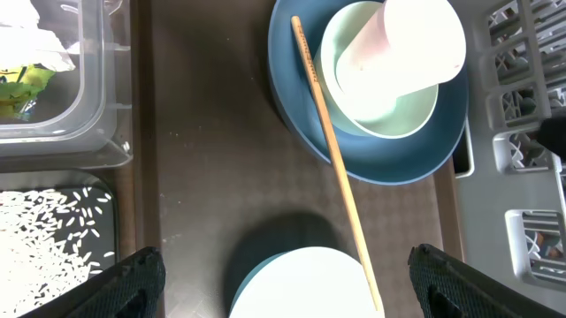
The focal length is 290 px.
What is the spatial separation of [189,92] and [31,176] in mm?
119

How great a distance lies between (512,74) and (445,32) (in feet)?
0.32

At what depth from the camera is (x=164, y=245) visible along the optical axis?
21.0 cm

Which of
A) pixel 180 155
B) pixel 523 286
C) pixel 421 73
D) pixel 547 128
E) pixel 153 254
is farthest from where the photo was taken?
pixel 523 286

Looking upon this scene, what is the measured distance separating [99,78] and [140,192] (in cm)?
10.7

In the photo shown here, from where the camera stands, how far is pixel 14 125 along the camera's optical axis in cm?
10.9

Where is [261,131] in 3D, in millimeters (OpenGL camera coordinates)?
(-20, 25, -248)

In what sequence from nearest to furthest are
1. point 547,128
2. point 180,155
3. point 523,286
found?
point 547,128 → point 180,155 → point 523,286

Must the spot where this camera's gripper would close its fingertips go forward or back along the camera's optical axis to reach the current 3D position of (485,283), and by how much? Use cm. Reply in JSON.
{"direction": "back", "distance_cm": 3.0}

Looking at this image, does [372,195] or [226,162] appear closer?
[226,162]

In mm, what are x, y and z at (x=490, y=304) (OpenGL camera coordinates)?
(44, -31, -60)

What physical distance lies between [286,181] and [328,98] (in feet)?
0.26

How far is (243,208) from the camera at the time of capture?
0.23 m

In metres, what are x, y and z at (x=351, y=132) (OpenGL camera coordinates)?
(0.057, 0.024, -0.245)

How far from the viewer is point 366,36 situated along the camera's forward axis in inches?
8.15

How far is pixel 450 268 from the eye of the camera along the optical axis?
7.5 cm

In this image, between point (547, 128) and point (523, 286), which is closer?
point (547, 128)

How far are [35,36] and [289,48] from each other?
0.563ft

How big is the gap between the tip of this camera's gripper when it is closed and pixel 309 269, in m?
0.13

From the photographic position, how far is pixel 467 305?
6.8cm

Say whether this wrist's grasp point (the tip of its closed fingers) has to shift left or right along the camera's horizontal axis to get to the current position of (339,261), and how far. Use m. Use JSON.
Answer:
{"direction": "right", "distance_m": 0.041}

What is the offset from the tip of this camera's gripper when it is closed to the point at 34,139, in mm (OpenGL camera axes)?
(-101, 42, -21)

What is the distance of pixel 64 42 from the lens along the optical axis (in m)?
0.18

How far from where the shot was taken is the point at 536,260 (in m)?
0.24

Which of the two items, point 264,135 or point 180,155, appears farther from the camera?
point 264,135

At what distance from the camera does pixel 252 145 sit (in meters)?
0.24

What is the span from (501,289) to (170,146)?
21.2cm
